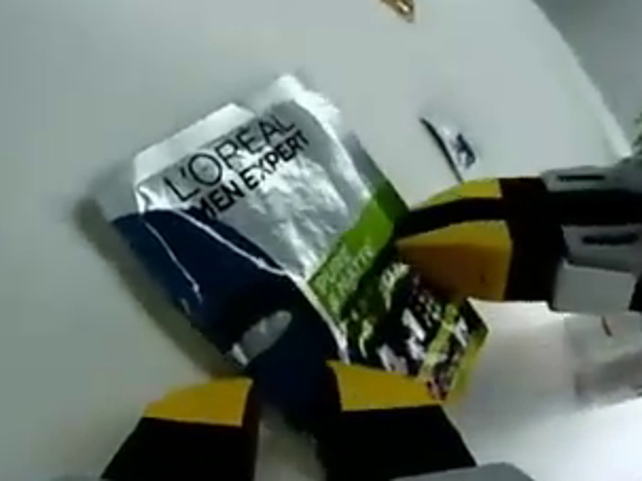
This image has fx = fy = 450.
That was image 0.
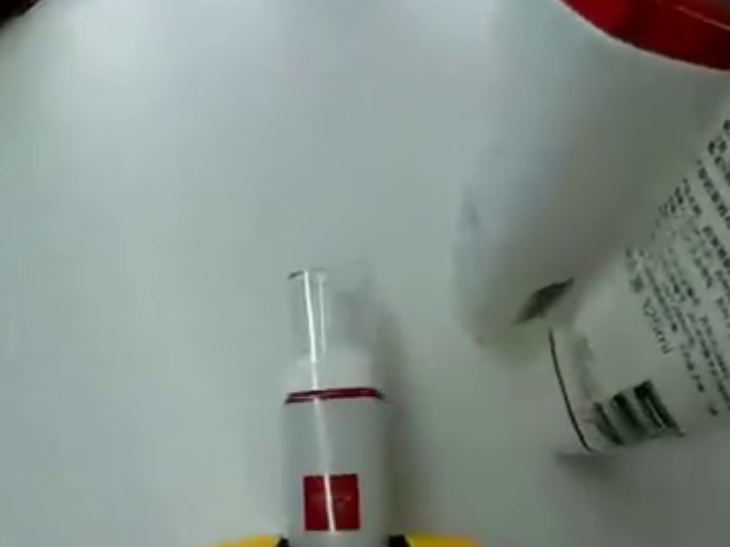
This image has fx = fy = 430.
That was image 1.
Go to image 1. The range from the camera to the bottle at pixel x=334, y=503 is 9 cm.
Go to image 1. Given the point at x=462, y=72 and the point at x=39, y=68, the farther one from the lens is the point at x=39, y=68.
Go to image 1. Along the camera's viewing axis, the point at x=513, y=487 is 12 cm out.
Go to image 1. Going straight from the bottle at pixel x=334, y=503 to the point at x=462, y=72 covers 22 cm.
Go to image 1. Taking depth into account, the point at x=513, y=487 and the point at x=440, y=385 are 4 cm apart.
